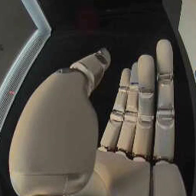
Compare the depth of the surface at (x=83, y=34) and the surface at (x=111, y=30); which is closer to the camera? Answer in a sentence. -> Between the surface at (x=83, y=34) and the surface at (x=111, y=30), the lens is nearest to the surface at (x=111, y=30).
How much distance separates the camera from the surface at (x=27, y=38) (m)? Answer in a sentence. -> Seen from the camera, the surface at (x=27, y=38) lies at a depth of 1.186 m.
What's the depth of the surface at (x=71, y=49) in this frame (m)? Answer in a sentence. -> From the viewpoint of this photo, the surface at (x=71, y=49) is 1.041 m away.
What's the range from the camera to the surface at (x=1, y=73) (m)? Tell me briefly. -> The surface at (x=1, y=73) sits 0.948 m from the camera.
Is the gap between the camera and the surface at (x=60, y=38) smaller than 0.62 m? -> no
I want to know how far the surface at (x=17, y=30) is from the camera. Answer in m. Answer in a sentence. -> Judging by eye, the surface at (x=17, y=30) is 1.013 m from the camera.
